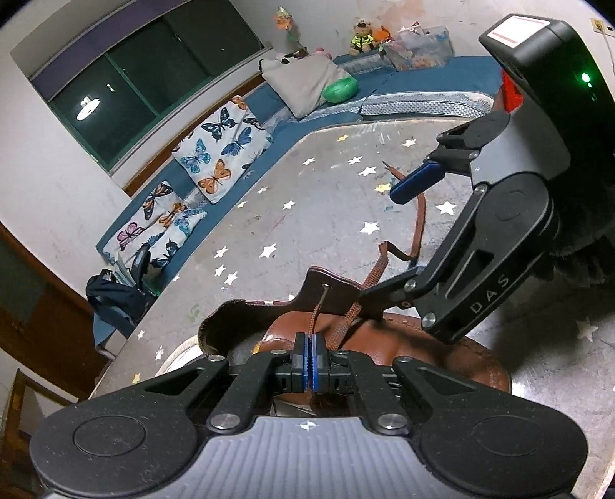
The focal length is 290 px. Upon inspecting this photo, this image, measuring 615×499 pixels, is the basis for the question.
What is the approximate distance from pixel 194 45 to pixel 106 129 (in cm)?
121.3

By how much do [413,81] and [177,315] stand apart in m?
1.741

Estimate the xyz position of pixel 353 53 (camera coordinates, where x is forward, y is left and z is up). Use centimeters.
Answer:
(182.4, -36.5, 178.3)

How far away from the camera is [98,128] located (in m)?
1.782

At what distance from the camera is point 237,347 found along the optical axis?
0.856 ft

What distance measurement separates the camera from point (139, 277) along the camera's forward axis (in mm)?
1150

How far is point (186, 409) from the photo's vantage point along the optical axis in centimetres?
6.3

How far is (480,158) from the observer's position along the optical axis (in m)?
0.135

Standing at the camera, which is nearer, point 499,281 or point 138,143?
point 499,281

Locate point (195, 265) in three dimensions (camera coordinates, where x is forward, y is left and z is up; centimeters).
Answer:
(51.4, 21.5, 1.0)

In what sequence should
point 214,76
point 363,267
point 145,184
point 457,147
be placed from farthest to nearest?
point 214,76
point 145,184
point 363,267
point 457,147

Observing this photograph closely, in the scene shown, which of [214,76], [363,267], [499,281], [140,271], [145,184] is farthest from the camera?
[214,76]

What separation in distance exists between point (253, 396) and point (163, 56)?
122.47 inches

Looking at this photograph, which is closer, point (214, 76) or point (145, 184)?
point (145, 184)

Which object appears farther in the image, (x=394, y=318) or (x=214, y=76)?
(x=214, y=76)

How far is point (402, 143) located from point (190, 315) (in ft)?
1.426

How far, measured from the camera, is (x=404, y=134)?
0.427 meters

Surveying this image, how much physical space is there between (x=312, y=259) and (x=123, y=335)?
115.4cm

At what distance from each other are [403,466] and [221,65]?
3224mm

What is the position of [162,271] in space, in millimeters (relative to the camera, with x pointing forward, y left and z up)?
(1438, 809, -8)

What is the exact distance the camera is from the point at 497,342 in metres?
0.176

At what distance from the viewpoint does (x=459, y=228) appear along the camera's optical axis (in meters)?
0.118

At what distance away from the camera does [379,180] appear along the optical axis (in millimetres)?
378
